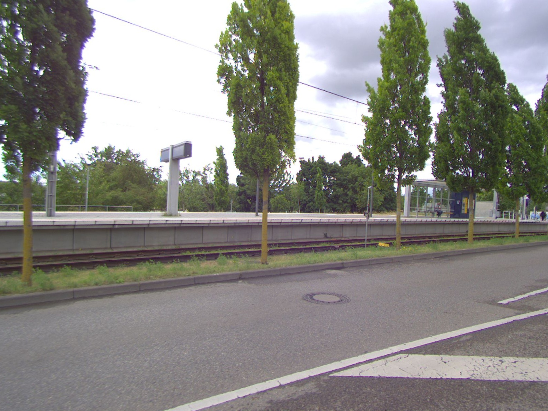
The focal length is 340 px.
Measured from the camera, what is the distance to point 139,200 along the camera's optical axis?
37616 millimetres

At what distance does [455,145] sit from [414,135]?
3078 mm

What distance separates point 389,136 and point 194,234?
8.46 meters

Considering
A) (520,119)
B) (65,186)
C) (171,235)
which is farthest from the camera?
(65,186)

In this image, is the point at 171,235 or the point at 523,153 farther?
the point at 523,153

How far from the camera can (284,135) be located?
29.0ft

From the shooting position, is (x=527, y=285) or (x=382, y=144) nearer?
(x=527, y=285)

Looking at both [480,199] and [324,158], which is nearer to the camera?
[324,158]

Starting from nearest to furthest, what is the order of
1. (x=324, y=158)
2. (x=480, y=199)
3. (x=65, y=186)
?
1. (x=65, y=186)
2. (x=324, y=158)
3. (x=480, y=199)

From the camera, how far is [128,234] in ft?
41.4

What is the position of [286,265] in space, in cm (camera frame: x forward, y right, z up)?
(772, 27, -132)

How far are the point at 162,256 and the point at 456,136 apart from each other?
12791 mm

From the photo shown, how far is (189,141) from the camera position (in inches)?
565

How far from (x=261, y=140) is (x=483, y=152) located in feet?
36.1

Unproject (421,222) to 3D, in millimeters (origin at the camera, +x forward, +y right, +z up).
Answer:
(23830, 10297, -1160)

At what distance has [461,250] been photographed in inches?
483

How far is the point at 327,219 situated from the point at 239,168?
9.06 m

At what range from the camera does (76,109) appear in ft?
20.6

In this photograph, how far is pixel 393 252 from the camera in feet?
32.9

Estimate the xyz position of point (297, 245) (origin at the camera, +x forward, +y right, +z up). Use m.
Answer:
(13.60, 0.92, -1.55)

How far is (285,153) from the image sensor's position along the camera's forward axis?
8945mm

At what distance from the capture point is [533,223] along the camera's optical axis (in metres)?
37.2

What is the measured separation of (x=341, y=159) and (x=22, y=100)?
5565 cm
